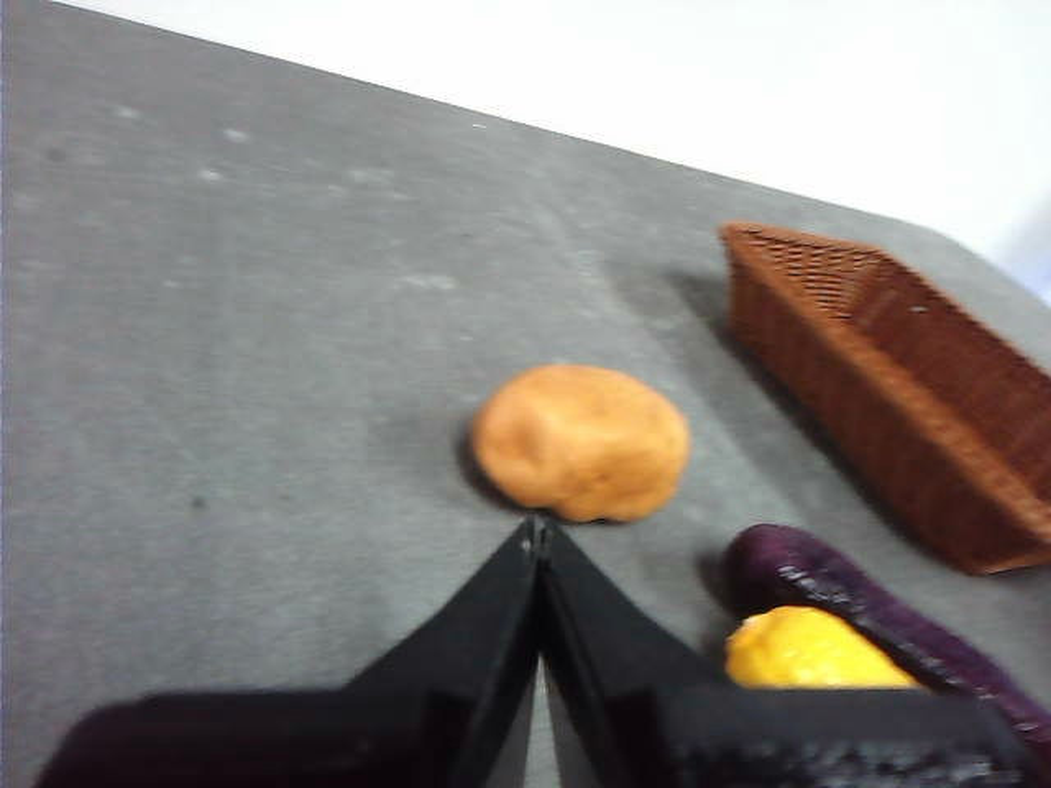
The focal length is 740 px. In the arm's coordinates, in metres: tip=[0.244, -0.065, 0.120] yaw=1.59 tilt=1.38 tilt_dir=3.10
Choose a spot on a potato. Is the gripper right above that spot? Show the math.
Potato: at (582, 442)
Spot straight below the gripper: below the image
Error right in the image ≈ 0.036 m
Error up in the image ≈ 0.122 m
Image right, in the arm's axes = (cos(yaw), sin(yaw)) = (cos(1.59), sin(1.59)) = (-0.019, 1.000)
Image up, in the arm's axes = (-sin(yaw), cos(yaw)) = (-1.000, -0.019)
Move = error right × image right + error up × image up = 0.036 × (-0.019, 1.000) + 0.122 × (-1.000, -0.019) = (-0.123, 0.034) m
New position = tip + move = (0.244, -0.065) + (-0.123, 0.034) = (0.121, -0.031) m
Length of the move = √((-0.123)² + 0.034²) = 0.128 m
Lined up (within 0.02 m)? 0.128 ≥ 0.02, so no
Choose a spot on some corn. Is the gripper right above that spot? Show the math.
Corn: at (807, 647)
Spot straight below the gripper: below the image
Error right in the image ≈ 0.119 m
Error up in the image ≈ 0.067 m
Image right, in the arm's axes = (cos(yaw), sin(yaw)) = (cos(1.59), sin(1.59)) = (-0.019, 1.000)
Image up, in the arm's axes = (-sin(yaw), cos(yaw)) = (-1.000, -0.019)
Move = error right × image right + error up × image up = 0.119 × (-0.019, 1.000) + 0.067 × (-1.000, -0.019) = (-0.069, 0.118) m
New position = tip + move = (0.244, -0.065) + (-0.069, 0.118) = (0.175, 0.053) m
Length of the move = √((-0.069)² + 0.118²) = 0.137 m
Lined up (within 0.02 m)? 0.137 ≥ 0.02, so no
